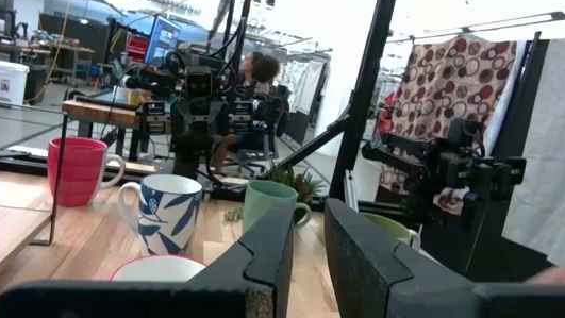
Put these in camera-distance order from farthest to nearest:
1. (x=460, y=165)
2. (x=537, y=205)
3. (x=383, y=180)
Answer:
(x=383, y=180) → (x=537, y=205) → (x=460, y=165)

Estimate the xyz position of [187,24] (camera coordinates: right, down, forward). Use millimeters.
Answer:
(-1286, -1823, 4647)

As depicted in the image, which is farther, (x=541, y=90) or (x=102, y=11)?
(x=102, y=11)

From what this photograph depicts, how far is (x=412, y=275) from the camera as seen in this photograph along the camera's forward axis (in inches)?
2.40

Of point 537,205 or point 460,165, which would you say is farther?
point 537,205

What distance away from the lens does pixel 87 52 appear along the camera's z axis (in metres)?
4.53

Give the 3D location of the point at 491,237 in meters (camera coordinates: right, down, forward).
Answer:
(1.459, 0.551, 2.401)

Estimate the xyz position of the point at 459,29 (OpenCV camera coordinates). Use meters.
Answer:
(1.566, -1.150, 3.023)

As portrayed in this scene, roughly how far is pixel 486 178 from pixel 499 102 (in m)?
2.08

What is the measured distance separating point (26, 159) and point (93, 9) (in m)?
4.70

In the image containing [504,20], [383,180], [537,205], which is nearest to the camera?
[537,205]

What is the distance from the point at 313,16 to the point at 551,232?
4045 mm

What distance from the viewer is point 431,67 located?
2986 millimetres

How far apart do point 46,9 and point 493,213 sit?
5.47 metres

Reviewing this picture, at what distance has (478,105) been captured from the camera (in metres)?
2.51

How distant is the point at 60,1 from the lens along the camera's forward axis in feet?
14.43

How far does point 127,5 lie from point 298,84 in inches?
99.94

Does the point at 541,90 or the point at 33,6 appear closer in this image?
the point at 541,90

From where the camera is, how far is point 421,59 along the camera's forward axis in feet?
10.37

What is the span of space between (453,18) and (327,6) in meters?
2.08

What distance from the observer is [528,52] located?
2302 millimetres

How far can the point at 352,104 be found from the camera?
79.3cm

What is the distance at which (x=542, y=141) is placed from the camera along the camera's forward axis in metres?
2.14
